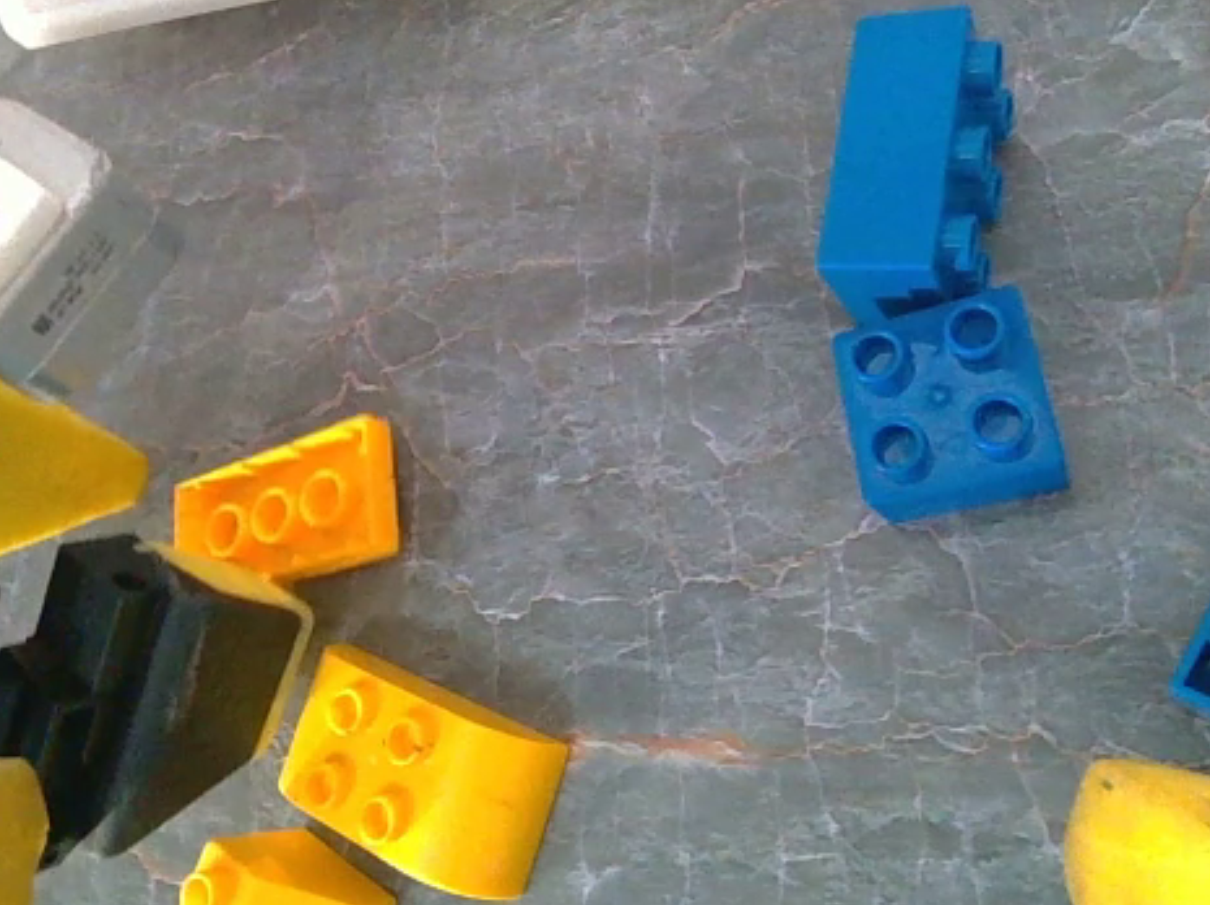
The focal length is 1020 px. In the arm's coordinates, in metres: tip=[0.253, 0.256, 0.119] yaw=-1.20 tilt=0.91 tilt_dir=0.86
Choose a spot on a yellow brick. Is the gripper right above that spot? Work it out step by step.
Yellow brick: pixel (310, 508)
Going straight down, the gripper lands at: (857, 786)
Error right in the picture ≈ -0.116 m
Error up in the picture ≈ 0.060 m
Picture right, in the arm's axes = (cos(yaw), sin(yaw)) = (cos(-1.20), sin(-1.20)) = (0.362, -0.932)
Picture up, in the arm's axes = (-sin(yaw), cos(yaw)) = (0.932, 0.362)
Move = error right × picture right + error up × picture up = -0.116 × (0.362, -0.932) + 0.060 × (0.932, 0.362) = (0.014, 0.130) m
Target = tip + move = (0.253, 0.256) + (0.014, 0.130) = (0.267, 0.386) m
Length of the move = √(0.014² + 0.130²) = 0.131 m
Lined up (within 0.02 m)? 0.131 ≥ 0.02, so no
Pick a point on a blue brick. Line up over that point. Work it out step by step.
Blue brick: pixel (951, 422)
Going straight down, the gripper lands at: (857, 786)
Error right in the picture ≈ 0.026 m
Error up in the picture ≈ 0.058 m
Picture right, in the arm's axes = (cos(yaw), sin(yaw)) = (cos(-1.20), sin(-1.20)) = (0.362, -0.932)
Picture up, in the arm's axes = (-sin(yaw), cos(yaw)) = (0.932, 0.362)
Move = error right × picture right + error up × picture up = 0.026 × (0.362, -0.932) + 0.058 × (0.932, 0.362) = (0.063, -0.003) m
Target = tip + move = (0.253, 0.256) + (0.063, -0.003) = (0.316, 0.253) m
Length of the move = √(0.063² + (-0.003)²) = 0.063 m
Lined up already (within 0.02 m)? 0.063 ≥ 0.02, so no
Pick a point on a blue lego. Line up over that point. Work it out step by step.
Blue lego: pixel (927, 105)
Going straight down, the gripper lands at: (857, 786)
Error right in the picture ≈ 0.030 m
Error up in the picture ≈ 0.108 m
Picture right, in the arm's axes = (cos(yaw), sin(yaw)) = (cos(-1.20), sin(-1.20)) = (0.362, -0.932)
Picture up, in the arm's axes = (-sin(yaw), cos(yaw)) = (0.932, 0.362)
Move = error right × picture right + error up × picture up = 0.030 × (0.362, -0.932) + 0.108 × (0.932, 0.362) = (0.112, 0.011) m
Target = tip + move = (0.253, 0.256) + (0.112, 0.011) = (0.365, 0.267) m
Length of the move = √(0.112² + 0.011²) = 0.113 m
Lined up already (within 0.02 m)? 0.113 ≥ 0.02, so no
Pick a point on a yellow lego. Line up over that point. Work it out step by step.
Yellow lego: pixel (425, 776)
Going straight down, the gripper lands at: (857, 786)
Error right in the picture ≈ -0.079 m
Error up in the picture ≈ 0.002 m
Picture right, in the arm's axes = (cos(yaw), sin(yaw)) = (cos(-1.20), sin(-1.20)) = (0.362, -0.932)
Picture up, in the arm's axes = (-sin(yaw), cos(yaw)) = (0.932, 0.362)
Move = error right × picture right + error up × picture up = -0.079 × (0.362, -0.932) + 0.002 × (0.932, 0.362) = (-0.027, 0.074) m
Target = tip + move = (0.253, 0.256) + (-0.027, 0.074) = (0.226, 0.330) m
Length of the move = √((-0.027)² + 0.074²) = 0.079 m
Lined up already (within 0.02 m)? 0.079 ≥ 0.02, so no
